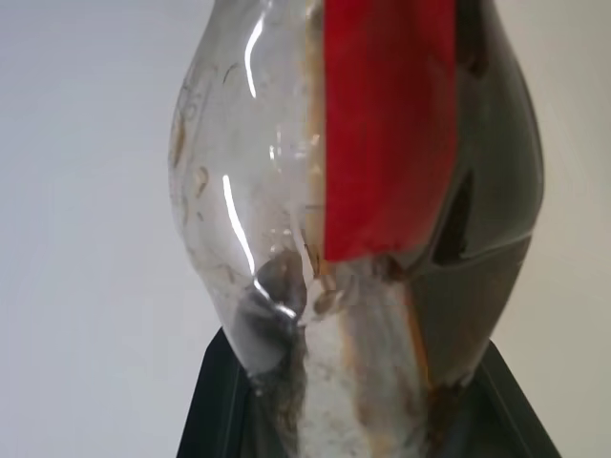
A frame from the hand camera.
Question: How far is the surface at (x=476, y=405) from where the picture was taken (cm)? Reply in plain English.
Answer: The camera is separated from the surface at (x=476, y=405) by 6.9 cm.

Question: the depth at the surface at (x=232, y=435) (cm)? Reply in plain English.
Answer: The camera sees the surface at (x=232, y=435) at a depth of 6.1 cm.

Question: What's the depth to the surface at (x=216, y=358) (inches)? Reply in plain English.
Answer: The range from the camera to the surface at (x=216, y=358) is 2.7 in.

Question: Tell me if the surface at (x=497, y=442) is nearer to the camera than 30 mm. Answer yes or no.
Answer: No

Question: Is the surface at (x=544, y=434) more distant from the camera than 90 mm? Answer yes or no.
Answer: No

